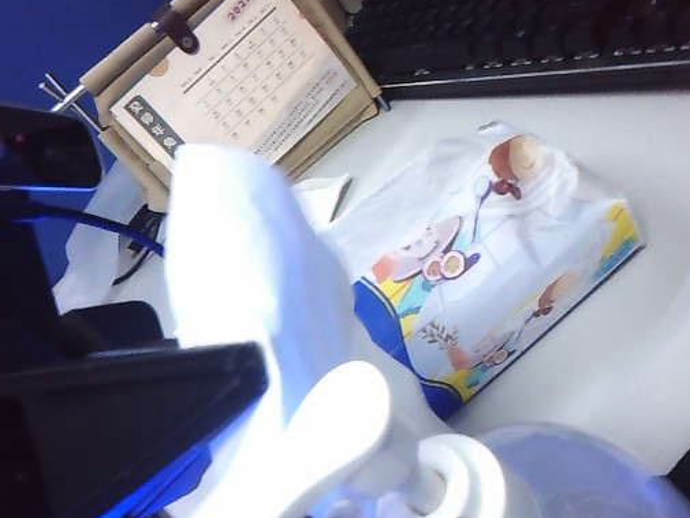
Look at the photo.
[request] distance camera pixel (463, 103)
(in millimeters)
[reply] 456 millimeters.
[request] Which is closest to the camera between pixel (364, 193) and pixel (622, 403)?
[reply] Pixel (622, 403).
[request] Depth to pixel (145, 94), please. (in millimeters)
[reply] 496 millimeters.
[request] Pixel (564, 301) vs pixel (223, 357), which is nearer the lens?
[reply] Pixel (223, 357).
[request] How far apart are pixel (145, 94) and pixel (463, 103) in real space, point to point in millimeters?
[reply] 244 millimeters.
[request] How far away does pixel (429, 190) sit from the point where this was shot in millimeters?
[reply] 278 millimeters.
